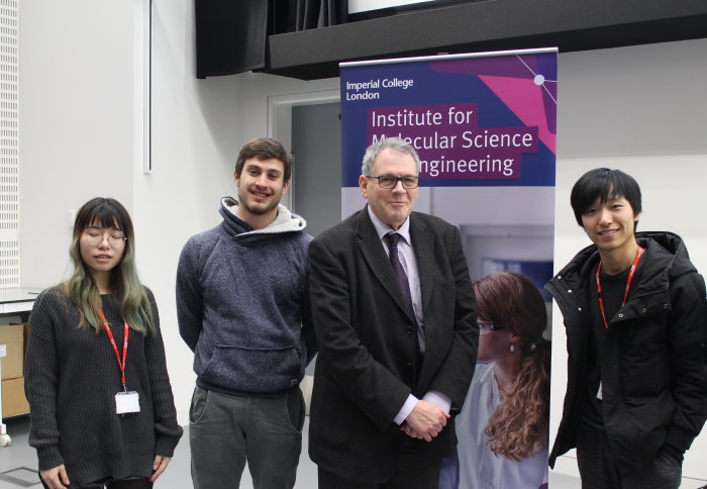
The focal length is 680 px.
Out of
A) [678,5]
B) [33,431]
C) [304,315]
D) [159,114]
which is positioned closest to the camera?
[33,431]

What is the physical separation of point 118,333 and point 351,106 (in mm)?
1158

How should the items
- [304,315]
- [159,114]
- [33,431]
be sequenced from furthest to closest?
1. [159,114]
2. [304,315]
3. [33,431]

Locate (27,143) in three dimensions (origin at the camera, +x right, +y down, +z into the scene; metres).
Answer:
(-2.26, -0.70, 4.70)

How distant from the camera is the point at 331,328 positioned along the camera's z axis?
1798mm

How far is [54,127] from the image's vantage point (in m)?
4.55

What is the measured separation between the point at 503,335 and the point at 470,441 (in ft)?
1.24

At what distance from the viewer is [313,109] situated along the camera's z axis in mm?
4930

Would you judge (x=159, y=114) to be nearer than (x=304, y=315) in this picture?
No

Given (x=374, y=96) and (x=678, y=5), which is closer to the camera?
(x=374, y=96)

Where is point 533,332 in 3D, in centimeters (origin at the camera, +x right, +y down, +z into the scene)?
(61, 30, 230)

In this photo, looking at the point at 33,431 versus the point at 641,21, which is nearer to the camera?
the point at 33,431

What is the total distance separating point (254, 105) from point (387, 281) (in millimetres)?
3302

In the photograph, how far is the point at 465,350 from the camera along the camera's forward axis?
1898mm

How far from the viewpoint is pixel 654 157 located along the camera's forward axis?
337 centimetres

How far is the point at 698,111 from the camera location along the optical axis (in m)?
3.25

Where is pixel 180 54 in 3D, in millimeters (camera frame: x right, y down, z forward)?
(-1135, -1247, 4434)

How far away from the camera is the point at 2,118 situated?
4.69 meters

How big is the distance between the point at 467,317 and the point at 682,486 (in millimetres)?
2164

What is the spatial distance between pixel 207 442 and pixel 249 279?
1.69ft

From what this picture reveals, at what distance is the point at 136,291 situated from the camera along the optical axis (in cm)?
193

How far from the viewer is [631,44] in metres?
3.40

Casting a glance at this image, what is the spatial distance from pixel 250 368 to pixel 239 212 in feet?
1.58
